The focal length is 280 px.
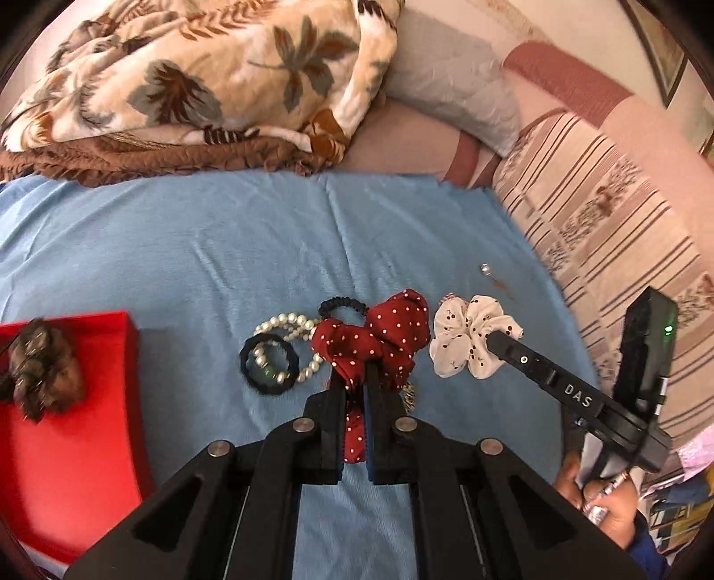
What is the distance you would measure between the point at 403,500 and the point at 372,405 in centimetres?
18.9

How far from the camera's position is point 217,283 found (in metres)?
0.262

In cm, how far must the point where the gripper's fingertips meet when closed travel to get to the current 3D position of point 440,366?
10.5

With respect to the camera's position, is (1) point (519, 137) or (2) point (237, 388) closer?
(2) point (237, 388)

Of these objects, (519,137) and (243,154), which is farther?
(519,137)

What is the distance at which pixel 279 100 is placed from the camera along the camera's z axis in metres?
0.307

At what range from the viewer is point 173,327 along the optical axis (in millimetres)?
221

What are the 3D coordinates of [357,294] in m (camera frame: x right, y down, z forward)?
(0.003, -0.006, 0.315)

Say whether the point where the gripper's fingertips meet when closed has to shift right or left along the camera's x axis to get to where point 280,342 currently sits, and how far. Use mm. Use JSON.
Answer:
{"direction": "left", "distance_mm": 68}

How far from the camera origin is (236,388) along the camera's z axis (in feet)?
0.709

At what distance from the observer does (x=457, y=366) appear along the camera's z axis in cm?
20.2

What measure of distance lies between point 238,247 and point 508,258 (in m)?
0.472

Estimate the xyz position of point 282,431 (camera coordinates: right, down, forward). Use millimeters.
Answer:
(-22, 40, 74)

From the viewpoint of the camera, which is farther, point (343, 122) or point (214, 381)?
point (343, 122)

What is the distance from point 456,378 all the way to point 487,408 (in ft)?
0.186

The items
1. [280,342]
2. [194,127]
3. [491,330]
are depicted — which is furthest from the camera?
[194,127]

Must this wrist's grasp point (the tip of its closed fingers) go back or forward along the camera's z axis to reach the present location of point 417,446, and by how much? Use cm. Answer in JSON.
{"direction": "back", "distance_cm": 6.2}

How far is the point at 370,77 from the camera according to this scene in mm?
294

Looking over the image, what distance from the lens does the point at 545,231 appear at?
1.539ft

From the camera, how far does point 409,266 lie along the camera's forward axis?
14.45 inches

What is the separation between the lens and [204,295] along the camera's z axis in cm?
25.0

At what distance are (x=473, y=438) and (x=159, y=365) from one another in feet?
1.074

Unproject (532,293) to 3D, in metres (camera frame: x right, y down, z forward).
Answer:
(0.336, -0.013, 0.441)

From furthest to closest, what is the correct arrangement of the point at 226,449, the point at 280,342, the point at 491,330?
the point at 280,342
the point at 491,330
the point at 226,449

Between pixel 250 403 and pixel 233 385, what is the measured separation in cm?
2.2

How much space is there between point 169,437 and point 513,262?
0.587m

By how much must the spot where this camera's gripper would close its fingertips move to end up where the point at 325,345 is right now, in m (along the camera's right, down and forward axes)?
(-0.012, -0.016, -0.017)
